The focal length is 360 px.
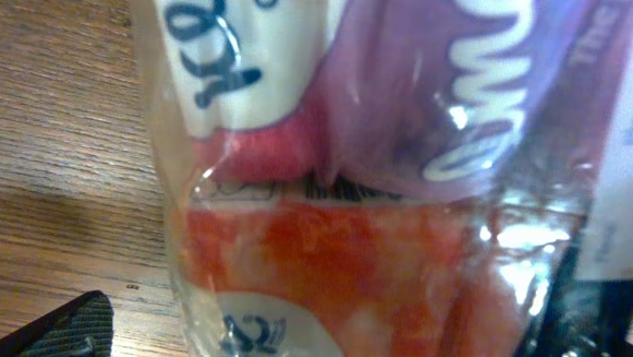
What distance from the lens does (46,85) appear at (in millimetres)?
96

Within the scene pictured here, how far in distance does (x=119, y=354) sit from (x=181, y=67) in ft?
0.353

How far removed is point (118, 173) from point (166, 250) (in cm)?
2.8

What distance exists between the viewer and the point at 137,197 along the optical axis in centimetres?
10.6

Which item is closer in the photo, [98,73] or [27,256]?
[98,73]

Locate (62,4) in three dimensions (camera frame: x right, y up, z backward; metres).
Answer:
(-0.063, 0.043, -0.089)

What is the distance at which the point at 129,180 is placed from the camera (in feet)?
0.343

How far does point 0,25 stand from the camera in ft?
0.299

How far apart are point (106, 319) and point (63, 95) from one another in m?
0.061

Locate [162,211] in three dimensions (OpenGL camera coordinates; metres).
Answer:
(-0.046, -0.010, -0.107)

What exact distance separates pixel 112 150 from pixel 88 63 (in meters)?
0.023

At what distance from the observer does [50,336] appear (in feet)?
0.236

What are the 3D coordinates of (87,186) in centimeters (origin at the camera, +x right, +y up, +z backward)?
(-6.8, -0.2, -10.6)

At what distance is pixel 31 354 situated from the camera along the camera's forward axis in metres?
0.067

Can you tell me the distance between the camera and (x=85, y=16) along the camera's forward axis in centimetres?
8.9

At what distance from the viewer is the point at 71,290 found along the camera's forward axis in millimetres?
120

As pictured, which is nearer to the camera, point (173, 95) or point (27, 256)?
point (173, 95)

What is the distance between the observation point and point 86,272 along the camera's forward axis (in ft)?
0.383

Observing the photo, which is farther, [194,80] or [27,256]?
[27,256]
